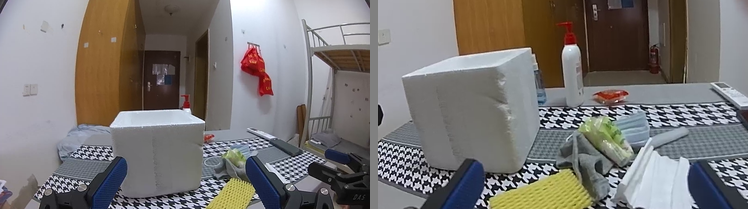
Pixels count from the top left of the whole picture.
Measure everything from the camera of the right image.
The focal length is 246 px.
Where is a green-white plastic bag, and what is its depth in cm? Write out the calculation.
Position in the image: (605, 139)
Edge pixels: (598, 151), (619, 130)
Span in the image = √((619 - 598)² + (151 - 130)²) = 30 px
Real span ≈ 4.2 cm
Distance = focal length × real span / span in the image = 246 × 4.2 / 30 = 34.4 cm
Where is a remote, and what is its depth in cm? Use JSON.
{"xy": [734, 94], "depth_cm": 52.6}
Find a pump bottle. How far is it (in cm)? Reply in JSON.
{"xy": [572, 74], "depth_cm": 56.3}
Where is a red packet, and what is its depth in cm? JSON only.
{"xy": [610, 96], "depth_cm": 58.2}
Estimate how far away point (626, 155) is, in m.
0.33
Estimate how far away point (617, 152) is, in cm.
33.7
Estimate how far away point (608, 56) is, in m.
4.11
